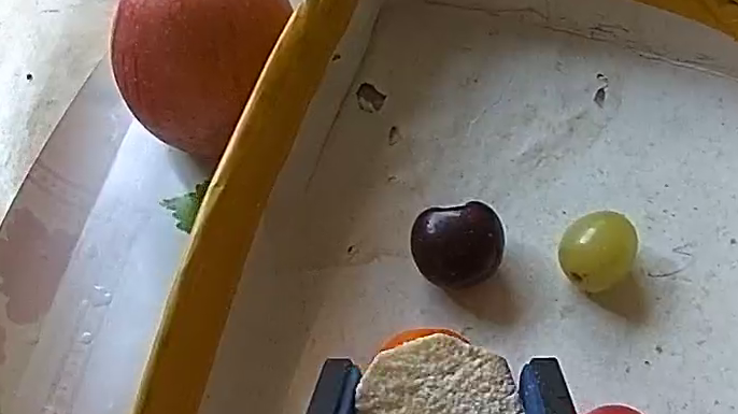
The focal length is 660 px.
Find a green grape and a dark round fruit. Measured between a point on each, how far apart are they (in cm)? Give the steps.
Green grape: pixel (599, 247), depth: about 19.7 cm
Dark round fruit: pixel (456, 247), depth: about 19.7 cm
Gap across the image: about 4.4 cm
Depth gap = 19.7 - 19.7 = 0.0 cm
Straight-line distance = sqrt(gap across the image^2 + depth gap^2) = sqrt(4.4^2 + 0.0^2) = 4.4 cm
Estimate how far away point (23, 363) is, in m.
0.19
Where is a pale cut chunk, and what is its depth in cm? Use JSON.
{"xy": [438, 403], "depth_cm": 11.2}
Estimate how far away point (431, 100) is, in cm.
23.9
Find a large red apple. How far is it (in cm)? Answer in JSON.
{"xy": [199, 19], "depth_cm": 18.9}
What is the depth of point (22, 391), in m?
0.18
